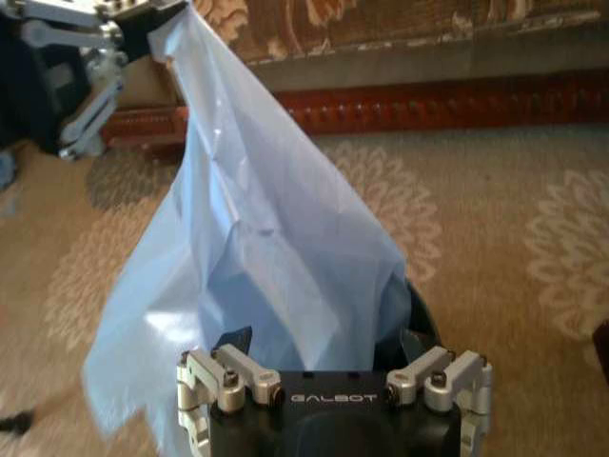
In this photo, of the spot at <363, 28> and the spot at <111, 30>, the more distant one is the spot at <363, 28>.
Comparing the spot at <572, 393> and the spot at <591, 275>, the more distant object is the spot at <591, 275>.
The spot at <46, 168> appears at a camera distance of 101.1 cm.
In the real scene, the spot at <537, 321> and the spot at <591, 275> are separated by 12.7 cm, point to point.
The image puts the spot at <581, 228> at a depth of 59.1 cm.
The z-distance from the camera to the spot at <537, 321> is 52.2 cm.
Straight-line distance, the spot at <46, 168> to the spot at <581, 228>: 146.1 cm.
